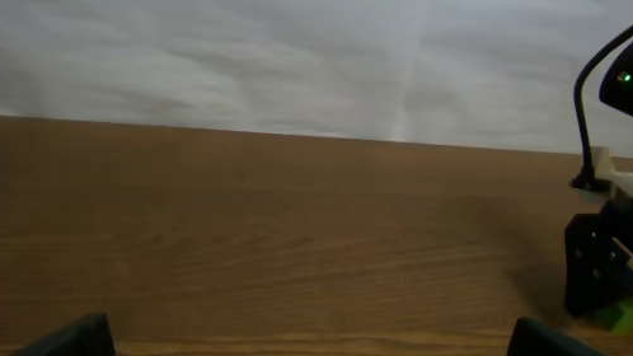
1. I want to know how far the green cube at pixel (622, 318) is from the camera. Round it. Write numbers in words.
thirty-six centimetres
2. Under 20 centimetres from the camera, the spot at pixel (168, 117)? (yes/no)
no
3. Compare the depth of the spot at pixel (165, 336) and the spot at pixel (454, 190); which is closer to the camera?
the spot at pixel (165, 336)
4. Does the spot at pixel (101, 261) fall at a range of less than 63 centimetres from the camera? (yes/no)
yes
